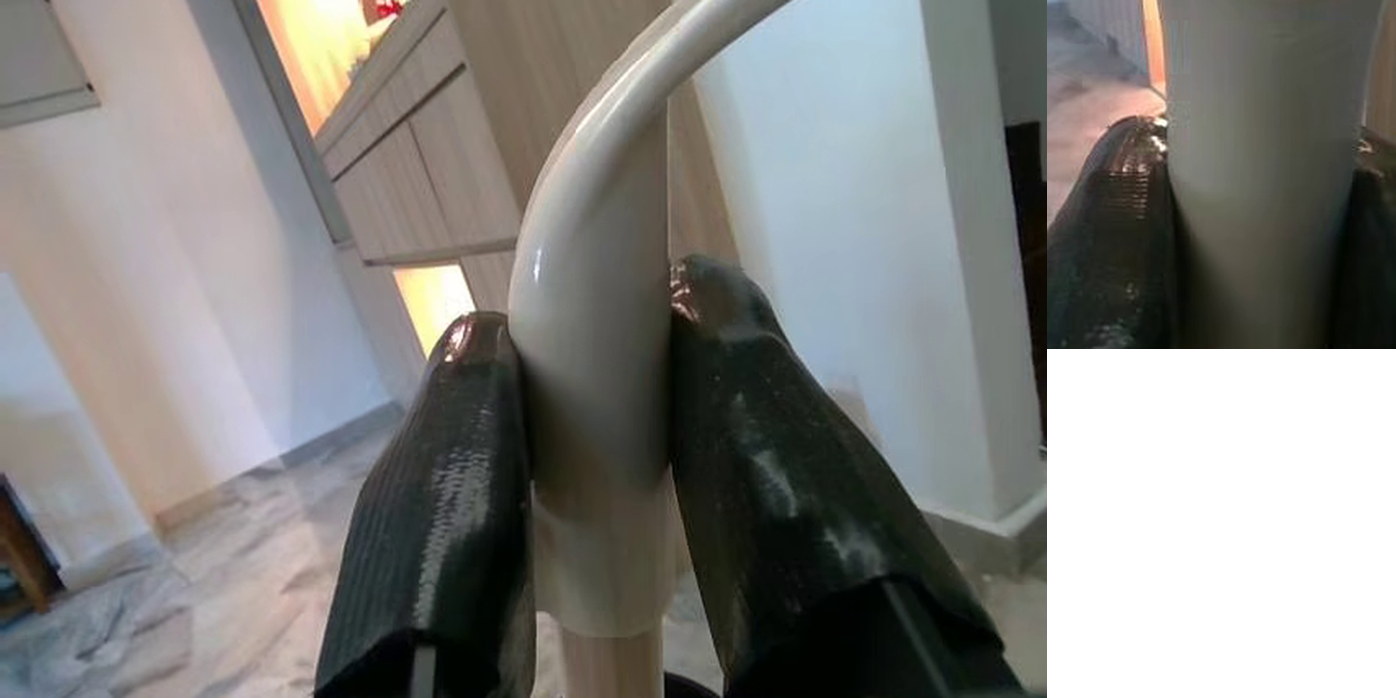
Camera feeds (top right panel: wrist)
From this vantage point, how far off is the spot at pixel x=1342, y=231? 80 mm, roughly.
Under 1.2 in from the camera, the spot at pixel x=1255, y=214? no
